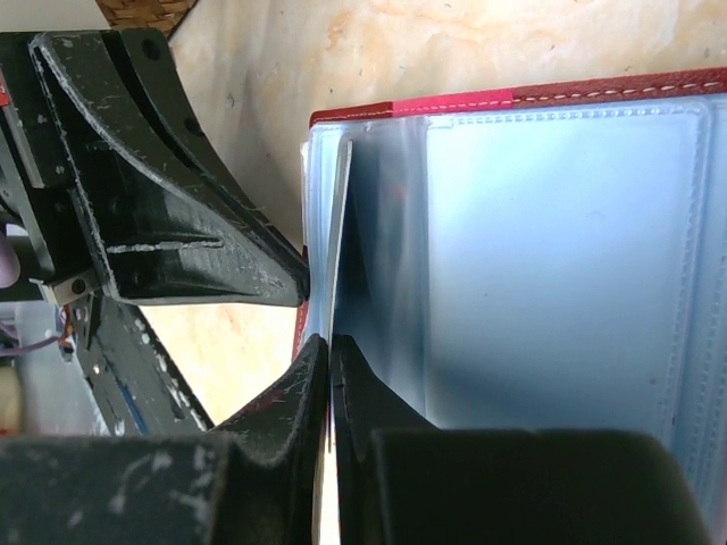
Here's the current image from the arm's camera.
**Between the surface at x=250, y=47 and the surface at x=186, y=333, which is nearer the lens? Use a full sentence.**
In this photo, of the surface at x=186, y=333 and the surface at x=250, y=47, the one closer to the camera is the surface at x=250, y=47.

**Find out if the surface at x=310, y=44 is farther than 10 in from the camera
(yes/no)**
no

**Which is further off, the surface at x=287, y=53 or the surface at x=51, y=187? Use a full sentence.**
Comparing how far the surface at x=287, y=53 and the surface at x=51, y=187 are from the camera, the farther is the surface at x=287, y=53.

**Find the depth of the surface at x=568, y=319. Use a full sentence.**
The estimated depth of the surface at x=568, y=319 from the camera is 4.4 in.

